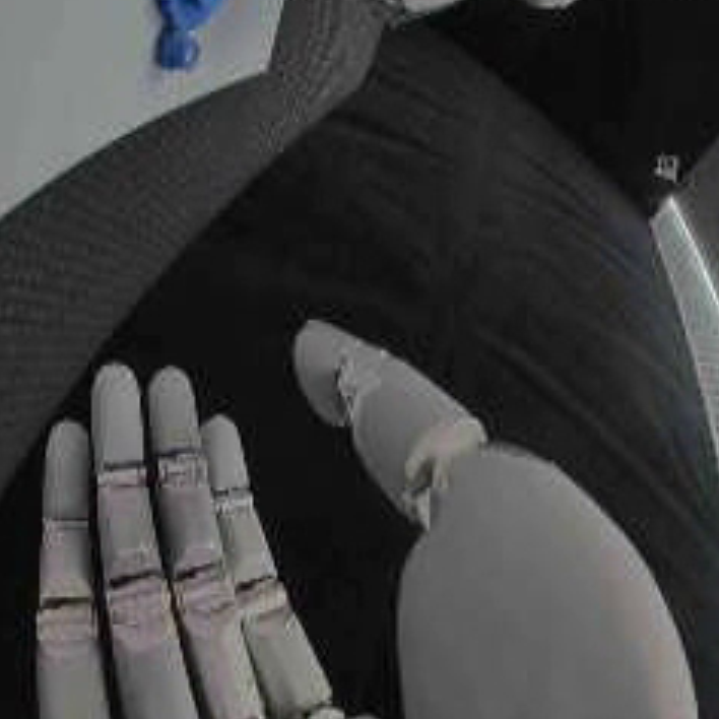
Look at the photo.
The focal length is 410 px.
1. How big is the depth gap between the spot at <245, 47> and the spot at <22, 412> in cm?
about 9.9 centimetres
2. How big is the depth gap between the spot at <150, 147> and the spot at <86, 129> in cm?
about 7.0 centimetres
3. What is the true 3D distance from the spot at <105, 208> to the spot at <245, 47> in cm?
about 15.9 centimetres
